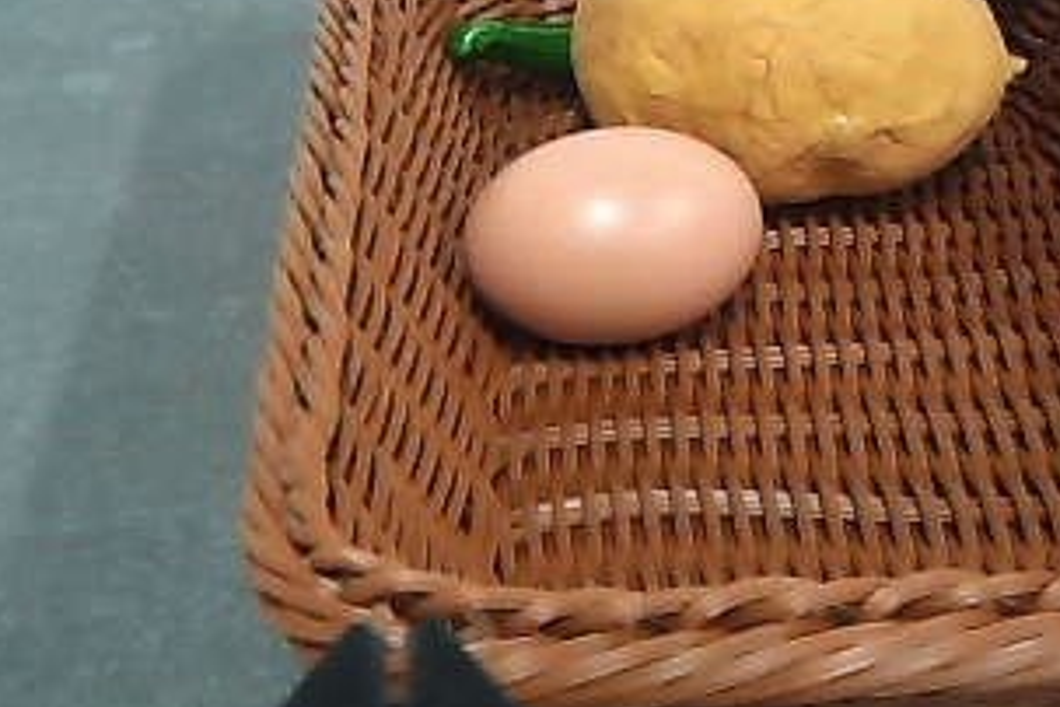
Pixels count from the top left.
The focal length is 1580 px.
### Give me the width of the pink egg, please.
5.8 centimeters

